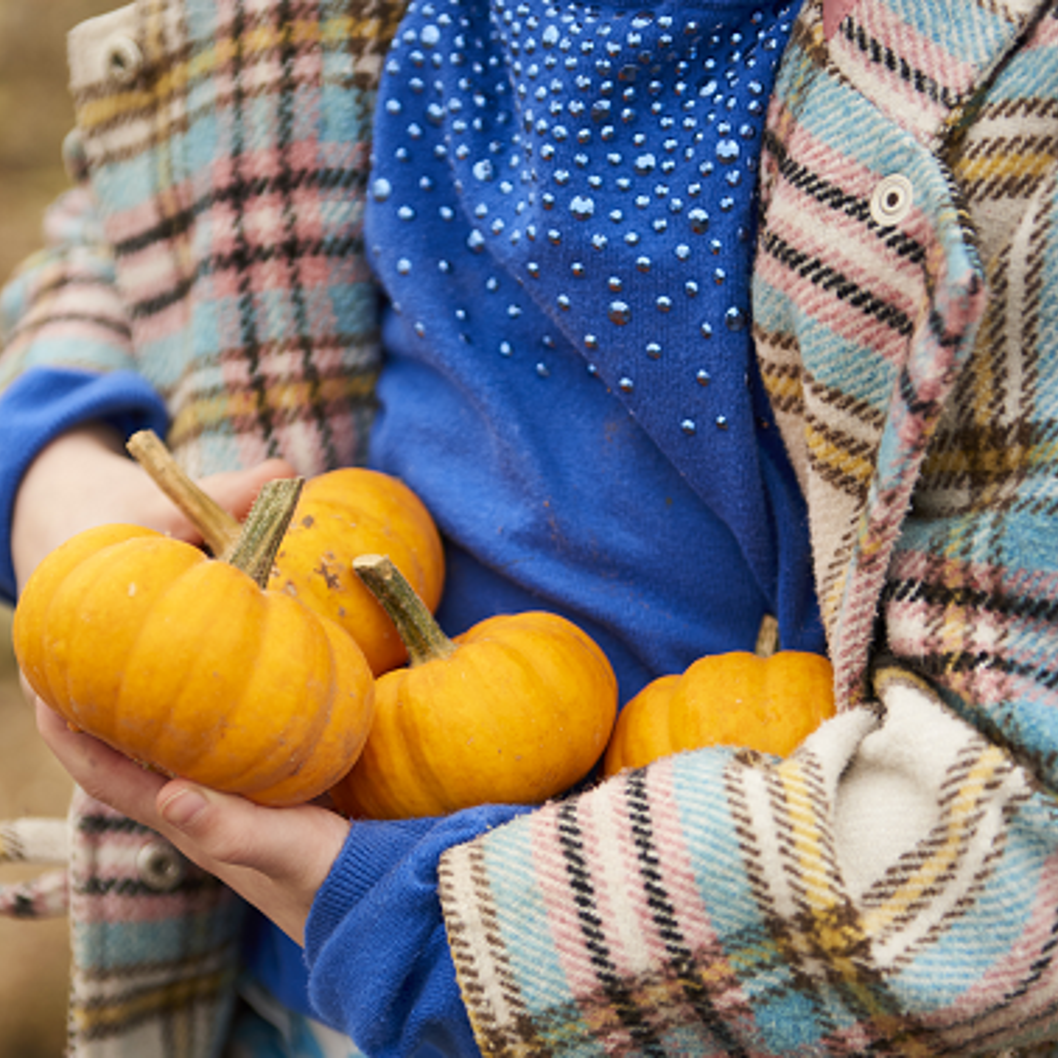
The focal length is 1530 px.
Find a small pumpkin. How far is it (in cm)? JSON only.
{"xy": [197, 659], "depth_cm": 36.5}
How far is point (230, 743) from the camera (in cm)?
36.7
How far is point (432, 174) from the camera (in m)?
0.45
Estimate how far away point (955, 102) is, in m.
0.34
